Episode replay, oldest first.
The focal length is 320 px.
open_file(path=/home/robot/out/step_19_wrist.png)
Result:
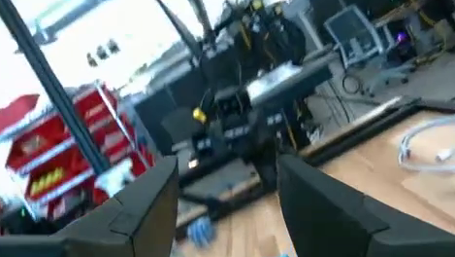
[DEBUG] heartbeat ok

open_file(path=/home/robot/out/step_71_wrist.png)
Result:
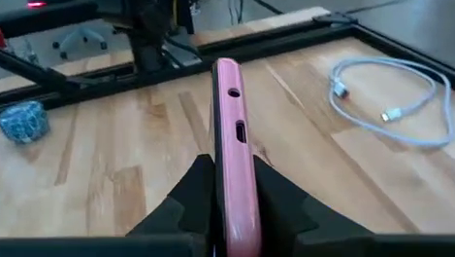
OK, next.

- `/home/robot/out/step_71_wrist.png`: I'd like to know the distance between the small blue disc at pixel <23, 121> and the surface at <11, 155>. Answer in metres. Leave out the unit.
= 0.05
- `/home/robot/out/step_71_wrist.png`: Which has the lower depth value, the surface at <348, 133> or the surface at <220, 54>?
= surface at <348, 133>
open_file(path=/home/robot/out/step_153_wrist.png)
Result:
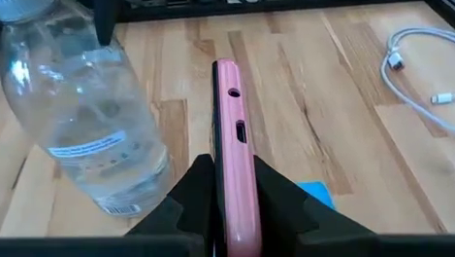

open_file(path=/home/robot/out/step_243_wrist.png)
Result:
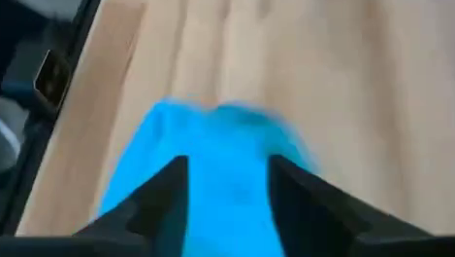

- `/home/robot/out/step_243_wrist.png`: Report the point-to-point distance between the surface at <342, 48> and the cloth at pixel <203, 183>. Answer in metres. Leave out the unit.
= 0.20
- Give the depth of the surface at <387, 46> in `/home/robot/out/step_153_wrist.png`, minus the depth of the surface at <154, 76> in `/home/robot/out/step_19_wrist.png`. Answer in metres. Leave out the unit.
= -3.61
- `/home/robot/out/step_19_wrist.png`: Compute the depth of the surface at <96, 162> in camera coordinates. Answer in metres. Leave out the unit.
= 0.71
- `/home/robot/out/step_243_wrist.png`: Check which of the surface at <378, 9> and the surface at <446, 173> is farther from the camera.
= surface at <378, 9>
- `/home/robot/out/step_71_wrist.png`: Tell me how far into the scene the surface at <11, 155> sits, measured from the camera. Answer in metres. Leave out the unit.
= 0.40
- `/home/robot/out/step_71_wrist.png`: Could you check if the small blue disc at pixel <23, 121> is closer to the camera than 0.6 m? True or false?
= true
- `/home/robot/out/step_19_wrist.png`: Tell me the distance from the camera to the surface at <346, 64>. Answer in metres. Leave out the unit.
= 4.59
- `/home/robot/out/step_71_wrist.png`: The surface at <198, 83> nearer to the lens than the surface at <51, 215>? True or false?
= false
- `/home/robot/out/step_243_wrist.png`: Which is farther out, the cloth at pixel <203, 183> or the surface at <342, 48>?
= surface at <342, 48>
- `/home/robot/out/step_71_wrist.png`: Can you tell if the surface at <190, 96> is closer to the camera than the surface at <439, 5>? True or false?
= true
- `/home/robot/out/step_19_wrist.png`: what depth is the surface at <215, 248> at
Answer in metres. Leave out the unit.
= 0.65
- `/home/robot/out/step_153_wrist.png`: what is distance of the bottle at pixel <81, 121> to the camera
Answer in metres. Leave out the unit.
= 0.16
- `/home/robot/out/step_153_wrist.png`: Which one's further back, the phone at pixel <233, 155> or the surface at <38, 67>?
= surface at <38, 67>
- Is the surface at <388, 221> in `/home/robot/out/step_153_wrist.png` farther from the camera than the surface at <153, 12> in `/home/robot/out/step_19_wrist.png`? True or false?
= false
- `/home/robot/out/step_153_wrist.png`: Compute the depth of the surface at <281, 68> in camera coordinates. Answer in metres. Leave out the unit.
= 0.43
